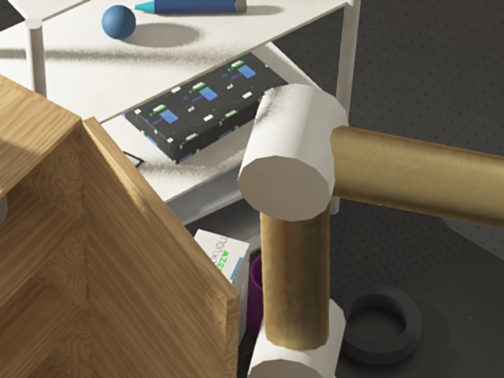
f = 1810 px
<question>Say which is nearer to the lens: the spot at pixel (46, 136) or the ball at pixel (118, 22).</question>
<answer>The spot at pixel (46, 136).</answer>
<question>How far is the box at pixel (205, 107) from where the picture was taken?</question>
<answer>2.21 metres.</answer>
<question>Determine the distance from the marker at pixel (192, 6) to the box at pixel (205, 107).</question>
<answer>0.17 metres.</answer>
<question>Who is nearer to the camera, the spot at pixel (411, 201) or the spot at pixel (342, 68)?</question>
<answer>The spot at pixel (411, 201).</answer>
